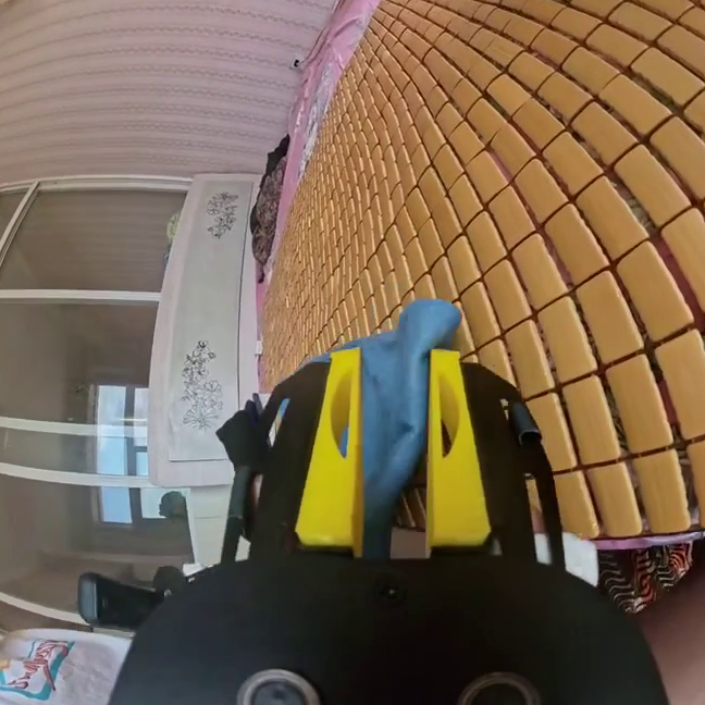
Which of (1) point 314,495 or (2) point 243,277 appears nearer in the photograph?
(1) point 314,495

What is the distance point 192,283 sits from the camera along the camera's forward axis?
152.8 cm

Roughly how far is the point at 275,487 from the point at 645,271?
0.494 feet

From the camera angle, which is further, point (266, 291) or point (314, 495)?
point (266, 291)

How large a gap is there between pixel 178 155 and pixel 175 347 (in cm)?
132.0

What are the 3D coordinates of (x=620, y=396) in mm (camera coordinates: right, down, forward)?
(110, 19, 94)

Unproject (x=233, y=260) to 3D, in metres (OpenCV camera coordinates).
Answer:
(-0.684, -0.513, 1.634)

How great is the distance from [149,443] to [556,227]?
1.572 m

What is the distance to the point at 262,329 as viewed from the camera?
141.9cm

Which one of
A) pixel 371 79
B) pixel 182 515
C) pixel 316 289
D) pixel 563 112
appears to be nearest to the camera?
pixel 563 112

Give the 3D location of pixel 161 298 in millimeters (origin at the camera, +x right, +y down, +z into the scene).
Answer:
(-1023, -280, 1458)

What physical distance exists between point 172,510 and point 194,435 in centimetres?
42.5

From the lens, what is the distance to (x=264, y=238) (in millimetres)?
1375

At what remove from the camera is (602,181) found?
3.75 inches

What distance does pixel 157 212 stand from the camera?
5.843ft

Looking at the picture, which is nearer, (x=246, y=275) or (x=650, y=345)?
(x=650, y=345)

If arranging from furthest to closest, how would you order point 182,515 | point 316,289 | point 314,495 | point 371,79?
1. point 182,515
2. point 316,289
3. point 371,79
4. point 314,495

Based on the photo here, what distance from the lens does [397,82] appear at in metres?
0.288

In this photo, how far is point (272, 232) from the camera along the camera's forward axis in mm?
1282

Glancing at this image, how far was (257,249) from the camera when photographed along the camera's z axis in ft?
4.790

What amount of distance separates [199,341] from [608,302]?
1602 mm

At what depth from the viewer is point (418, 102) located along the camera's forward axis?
24.3 centimetres

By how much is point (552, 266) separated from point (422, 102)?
0.765ft
